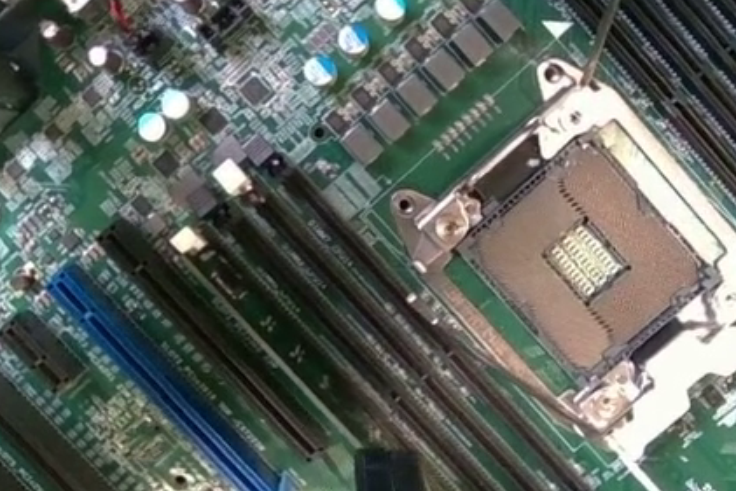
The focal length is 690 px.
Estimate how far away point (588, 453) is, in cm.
20.7
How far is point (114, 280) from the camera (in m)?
0.206
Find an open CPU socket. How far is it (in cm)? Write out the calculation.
Position in the image: (588, 252)
Endpoints: (525, 320), (691, 175)
Span in pixels = sqrt((691 - 525)^2 + (320 - 175)^2) = 220 px
Physical span: about 6.4 cm
Depth = focal length * physical span / span in pixels = 690 * 6.4 / 220 = 20.1 cm
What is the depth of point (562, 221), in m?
0.200
